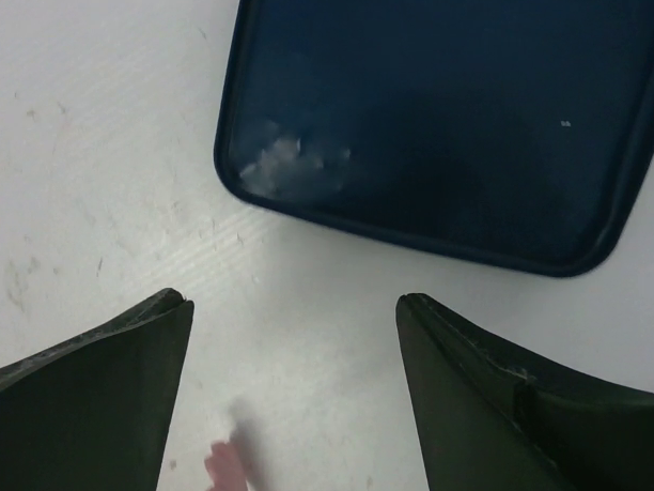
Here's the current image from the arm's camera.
Work out how far the spot at [359, 168] is from the camera's viewpoint. No need to be exact. Answer in a sentence. The spot at [359, 168] sits about 22 cm away.
Checking: how far is the spot at [493, 400] from my camera right now? No need to be exact. Answer in a sentence. It's about 8 cm away.
Give an estimate of the distance between the spot at [335, 383] and the spot at [378, 210]. No need to be exact. Tell me briefly. About 9 cm.
Find the distance between the spot at [402, 54] and the camera. No need to be exact. Answer in a sentence. I'd say 21 cm.
How far off is the spot at [378, 210] from whoever took this picture? No need to be exact. Tell me briefly. Estimated at 22 cm.
